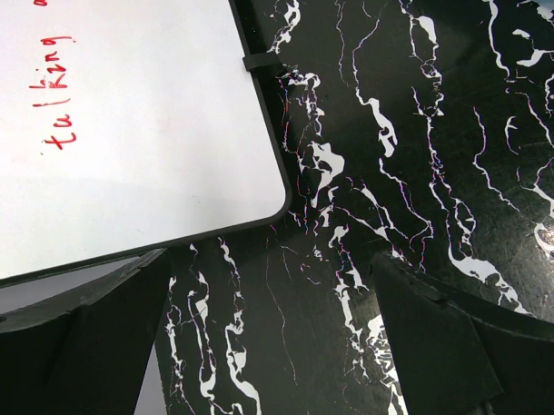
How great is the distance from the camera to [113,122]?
28.2 centimetres

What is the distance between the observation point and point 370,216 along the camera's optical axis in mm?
287

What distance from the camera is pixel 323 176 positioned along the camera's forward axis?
30.8 centimetres

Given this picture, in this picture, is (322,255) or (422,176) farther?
(322,255)

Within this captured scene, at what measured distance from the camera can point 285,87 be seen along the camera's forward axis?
1.093 feet

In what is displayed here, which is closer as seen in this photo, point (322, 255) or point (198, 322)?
point (322, 255)

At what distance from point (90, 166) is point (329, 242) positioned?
0.651ft

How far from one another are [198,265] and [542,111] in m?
0.31

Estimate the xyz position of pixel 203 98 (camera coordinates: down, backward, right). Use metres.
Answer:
(-0.092, -0.301, -0.062)

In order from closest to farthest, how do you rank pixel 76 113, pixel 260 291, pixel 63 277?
pixel 76 113
pixel 260 291
pixel 63 277

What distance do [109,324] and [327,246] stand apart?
0.22 metres

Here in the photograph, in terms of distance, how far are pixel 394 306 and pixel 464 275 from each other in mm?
161

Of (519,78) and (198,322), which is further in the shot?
(198,322)

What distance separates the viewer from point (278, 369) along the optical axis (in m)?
0.31

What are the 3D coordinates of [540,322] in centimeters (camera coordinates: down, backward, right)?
(2.6, -8.0, 6.0)

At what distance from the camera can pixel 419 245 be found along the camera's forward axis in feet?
0.88

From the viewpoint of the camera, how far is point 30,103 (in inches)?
10.82

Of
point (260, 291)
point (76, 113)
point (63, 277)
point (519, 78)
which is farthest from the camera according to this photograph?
point (63, 277)

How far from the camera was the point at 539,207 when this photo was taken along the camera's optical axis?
0.24 metres

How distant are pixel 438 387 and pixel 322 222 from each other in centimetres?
21.7

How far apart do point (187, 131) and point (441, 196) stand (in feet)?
0.67

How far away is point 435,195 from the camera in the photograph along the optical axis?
26.7 cm

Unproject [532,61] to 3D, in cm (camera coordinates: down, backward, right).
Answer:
(-10.2, -24.8, 17.9)
